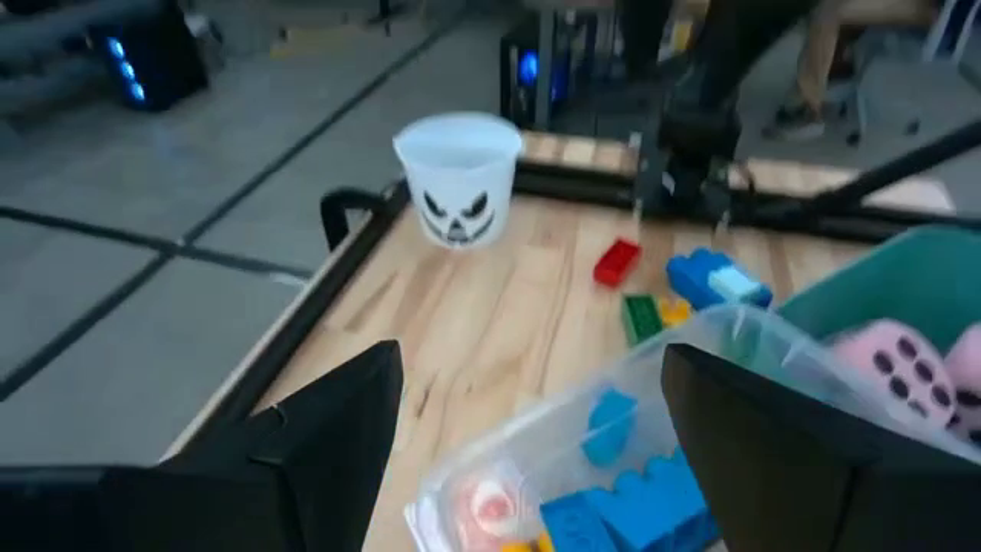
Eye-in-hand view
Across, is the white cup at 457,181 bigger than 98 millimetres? Yes.
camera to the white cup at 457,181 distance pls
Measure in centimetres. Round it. 55 centimetres.
